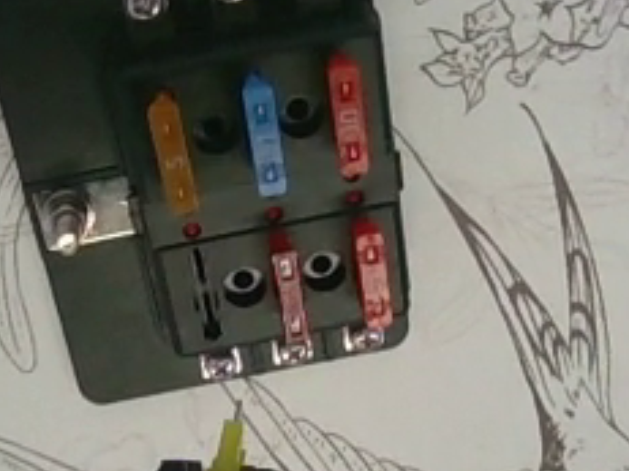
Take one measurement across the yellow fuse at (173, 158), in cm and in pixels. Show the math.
Actual span ≈ 2.0 cm
Edges: (159, 94), (186, 213)
Apparent span = √((186 - 159)² + (213 - 94)²) = 122 px
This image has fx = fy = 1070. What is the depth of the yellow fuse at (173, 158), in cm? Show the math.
Depth = focal length × actual span / apparent span = 1070 × 2.0 / 122 = 17.5 cm
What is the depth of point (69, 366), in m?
0.227
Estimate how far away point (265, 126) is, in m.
0.176
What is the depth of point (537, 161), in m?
0.215
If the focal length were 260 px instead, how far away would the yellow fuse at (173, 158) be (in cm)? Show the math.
Depth = focal length × actual span / apparent span = 260 × 2.0 / 122 = 4.3 cm
